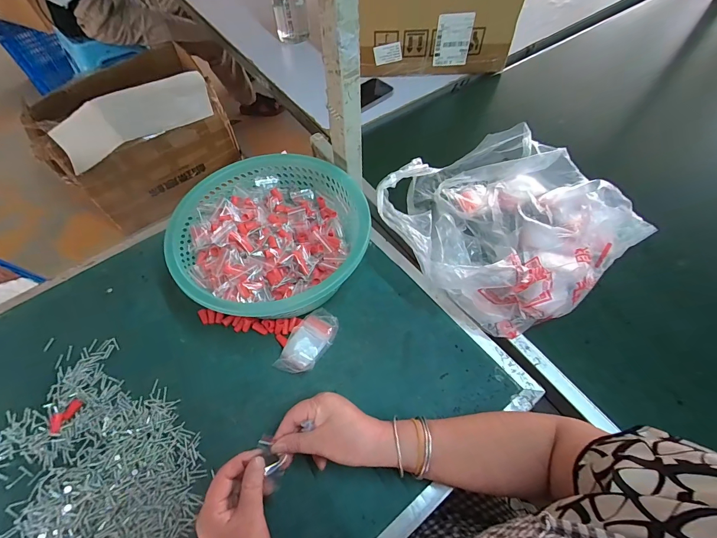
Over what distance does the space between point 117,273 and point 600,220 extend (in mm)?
741

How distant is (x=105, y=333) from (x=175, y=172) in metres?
1.149

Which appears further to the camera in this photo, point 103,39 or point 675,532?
point 103,39

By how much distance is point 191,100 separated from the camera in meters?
1.311

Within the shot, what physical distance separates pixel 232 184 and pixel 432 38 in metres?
0.565

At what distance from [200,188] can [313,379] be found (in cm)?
33.4

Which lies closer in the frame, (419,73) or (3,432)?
(3,432)

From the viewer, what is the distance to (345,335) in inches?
19.38

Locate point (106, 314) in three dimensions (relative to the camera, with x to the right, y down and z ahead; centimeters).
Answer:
(-38.5, 7.0, 52.5)

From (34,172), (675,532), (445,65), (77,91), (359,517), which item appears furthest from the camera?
(34,172)

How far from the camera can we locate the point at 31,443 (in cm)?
42.6

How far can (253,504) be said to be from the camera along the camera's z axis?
1.088 feet

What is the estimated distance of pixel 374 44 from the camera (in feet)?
2.547

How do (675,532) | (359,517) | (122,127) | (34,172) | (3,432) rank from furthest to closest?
(34,172) → (122,127) → (3,432) → (359,517) → (675,532)

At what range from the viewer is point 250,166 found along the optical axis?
55.6 cm

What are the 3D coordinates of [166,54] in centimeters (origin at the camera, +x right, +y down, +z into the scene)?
(-81.1, -90.7, 146.8)

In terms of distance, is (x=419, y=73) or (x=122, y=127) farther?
(x=122, y=127)

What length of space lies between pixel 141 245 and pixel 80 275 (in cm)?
10.3

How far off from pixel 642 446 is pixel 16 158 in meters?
2.429

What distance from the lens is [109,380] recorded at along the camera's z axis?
46.8cm

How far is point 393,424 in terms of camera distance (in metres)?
0.374

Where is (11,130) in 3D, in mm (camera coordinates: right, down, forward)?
(-1703, -676, 1702)

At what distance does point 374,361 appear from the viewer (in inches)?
18.68
